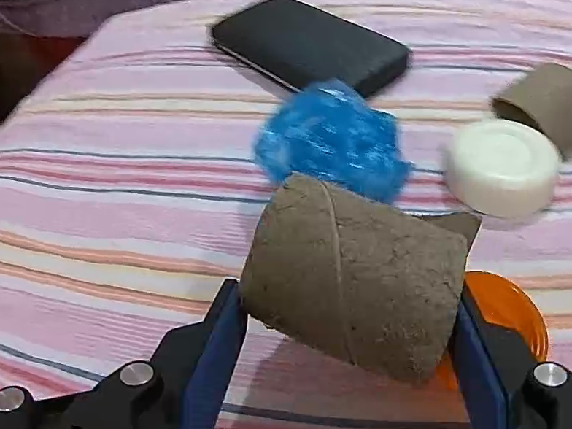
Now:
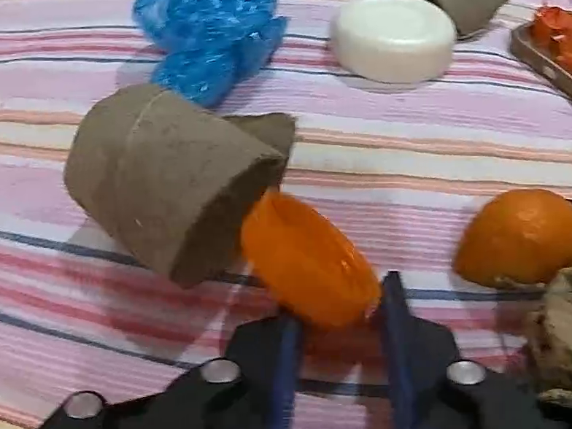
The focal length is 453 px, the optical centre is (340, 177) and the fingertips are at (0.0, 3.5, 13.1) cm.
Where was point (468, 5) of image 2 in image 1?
[562, 123]
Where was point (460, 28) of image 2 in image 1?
[562, 152]
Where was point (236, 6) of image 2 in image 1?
[368, 157]
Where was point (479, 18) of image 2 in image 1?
out of view
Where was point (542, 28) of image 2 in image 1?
out of view
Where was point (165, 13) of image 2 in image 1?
[292, 160]
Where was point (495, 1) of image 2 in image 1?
out of view
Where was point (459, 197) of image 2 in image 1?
out of view
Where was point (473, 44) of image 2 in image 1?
[571, 164]
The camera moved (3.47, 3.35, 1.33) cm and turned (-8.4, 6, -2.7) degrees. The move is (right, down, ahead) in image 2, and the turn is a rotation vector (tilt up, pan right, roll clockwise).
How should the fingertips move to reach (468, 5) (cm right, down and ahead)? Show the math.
Same point in image 1: (562, 123)
Lens distortion: too large to triangulate
Estimated depth ≈ 22.0 cm
Right of the camera ≈ 6.7 cm
Down from the camera ≈ -9.1 cm
Offset = (right, down, depth) - fingertips = (6.7, -9.1, 22.0) - (0.0, 3.5, 13.1) = (6.7, -12.6, 8.9) cm
Between the fingers? no
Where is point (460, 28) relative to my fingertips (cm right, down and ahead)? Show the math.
Same point in image 1: (562, 152)
Lens distortion: too large to triangulate
Estimated depth ≈ 21.8 cm
Right of the camera ≈ 6.2 cm
Down from the camera ≈ -7.7 cm
Offset = (right, down, depth) - fingertips = (6.2, -7.7, 21.8) - (0.0, 3.5, 13.1) = (6.2, -11.2, 8.7) cm
Between the fingers? no
